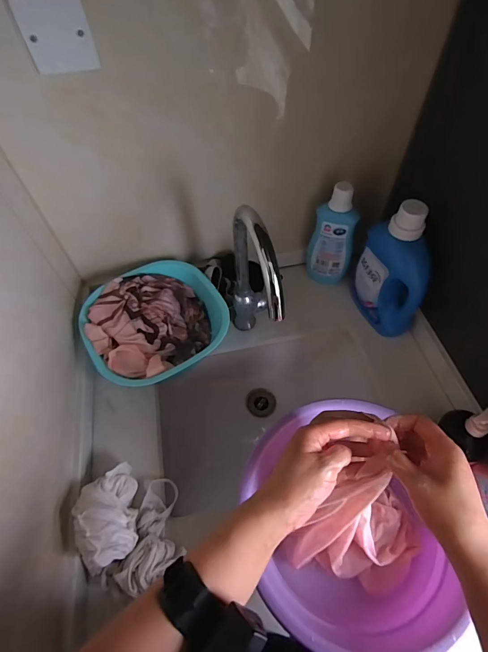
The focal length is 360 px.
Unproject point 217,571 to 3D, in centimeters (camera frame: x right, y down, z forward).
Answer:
(-2.2, 21.0, 30.6)

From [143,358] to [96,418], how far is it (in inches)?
6.04

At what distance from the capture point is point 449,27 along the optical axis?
1.815ft

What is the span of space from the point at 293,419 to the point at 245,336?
0.940 ft

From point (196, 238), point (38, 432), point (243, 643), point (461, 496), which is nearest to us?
point (243, 643)

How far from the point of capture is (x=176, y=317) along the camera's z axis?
743 millimetres

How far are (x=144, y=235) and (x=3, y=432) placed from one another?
469 mm

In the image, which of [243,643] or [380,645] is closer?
[243,643]

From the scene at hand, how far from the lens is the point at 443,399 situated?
69.5 centimetres

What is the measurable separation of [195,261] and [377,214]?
17.20 inches

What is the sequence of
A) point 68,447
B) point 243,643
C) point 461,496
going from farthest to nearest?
point 68,447 → point 461,496 → point 243,643

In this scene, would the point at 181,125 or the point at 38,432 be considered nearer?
the point at 38,432

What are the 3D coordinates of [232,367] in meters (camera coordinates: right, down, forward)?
(-0.028, 0.103, 0.893)

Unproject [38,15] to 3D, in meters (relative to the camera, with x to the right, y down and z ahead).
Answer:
(-0.262, -0.395, 0.458)

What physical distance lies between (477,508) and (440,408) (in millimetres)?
423

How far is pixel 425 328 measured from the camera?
0.75 metres

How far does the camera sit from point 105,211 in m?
0.72

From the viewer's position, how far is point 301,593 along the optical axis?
0.52 metres

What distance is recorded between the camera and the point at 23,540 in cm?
44.4

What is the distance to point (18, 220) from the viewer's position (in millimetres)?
594

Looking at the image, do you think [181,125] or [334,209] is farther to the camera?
[334,209]

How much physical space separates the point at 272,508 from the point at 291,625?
21.5cm

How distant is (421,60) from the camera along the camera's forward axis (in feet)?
1.98
